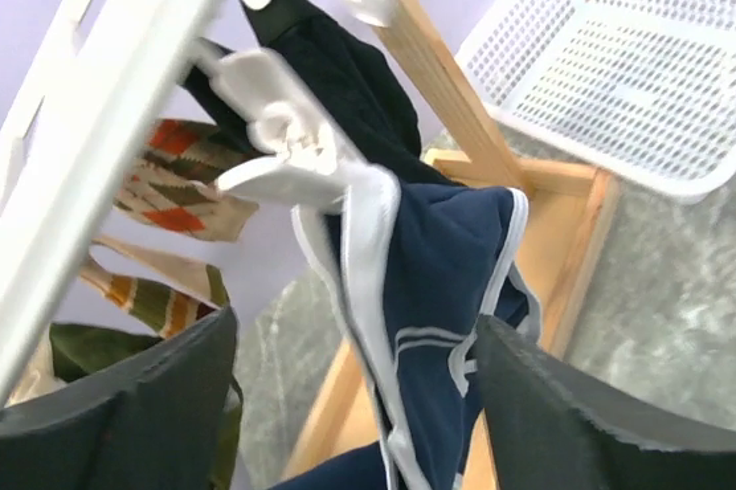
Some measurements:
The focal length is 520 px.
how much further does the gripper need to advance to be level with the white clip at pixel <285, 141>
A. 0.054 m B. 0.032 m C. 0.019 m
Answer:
C
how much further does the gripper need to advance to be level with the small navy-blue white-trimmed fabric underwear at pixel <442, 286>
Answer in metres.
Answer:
0.017 m
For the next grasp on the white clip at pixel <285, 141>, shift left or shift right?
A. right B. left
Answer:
B
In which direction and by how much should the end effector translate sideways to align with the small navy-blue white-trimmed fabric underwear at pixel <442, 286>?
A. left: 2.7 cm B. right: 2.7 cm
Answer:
B
